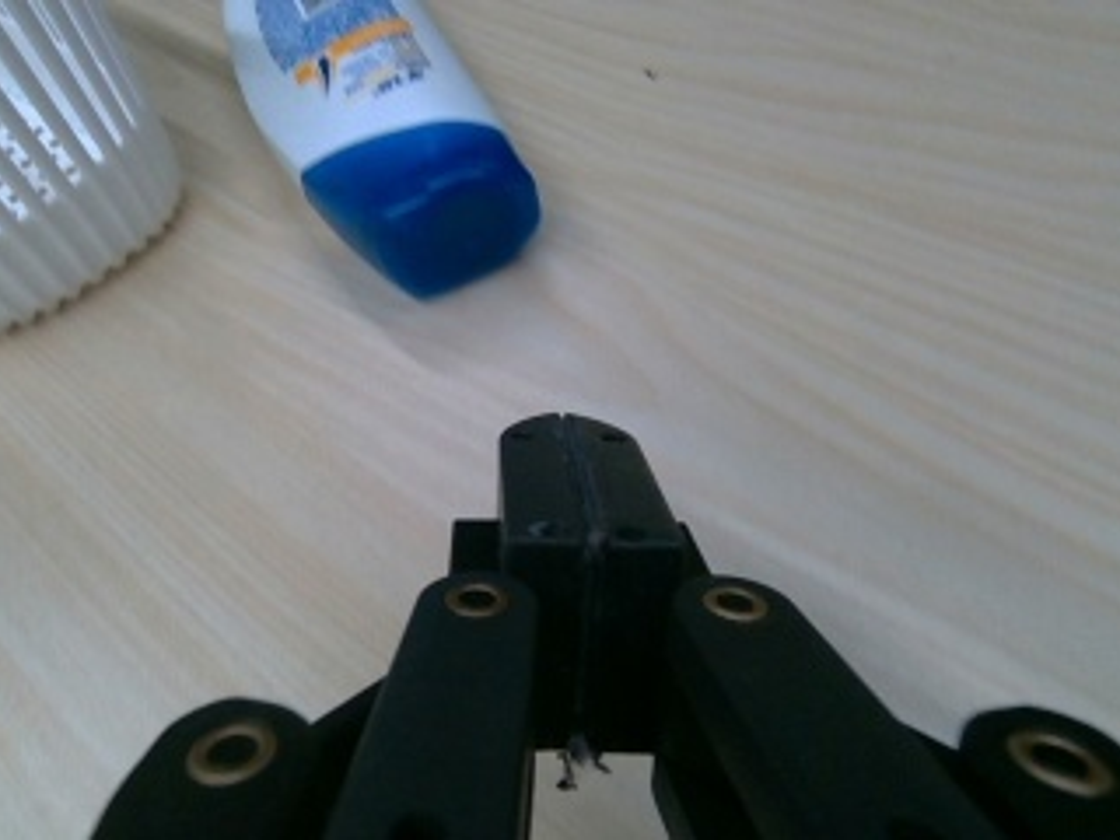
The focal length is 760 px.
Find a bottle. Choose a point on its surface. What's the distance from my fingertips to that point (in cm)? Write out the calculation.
Where the fingertips would meet: pixel (545, 464), depth ≈ 11.2 cm
Bottle: pixel (376, 120), depth ≈ 18.4 cm
Ahead = object depth − fingertip depth = 18.4 − 11.2 = 7.2 cm
Right of the fingertips ≈ -3.5 cm
Down from the fingertips ≈ -7.9 cm
Distance = √(ahead² + right² + down²) = √(7.2² + (-3.5)² + (-7.9)²) = 11.2 cm
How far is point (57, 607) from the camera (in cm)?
17.0
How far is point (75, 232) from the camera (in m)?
0.201
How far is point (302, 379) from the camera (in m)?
0.193
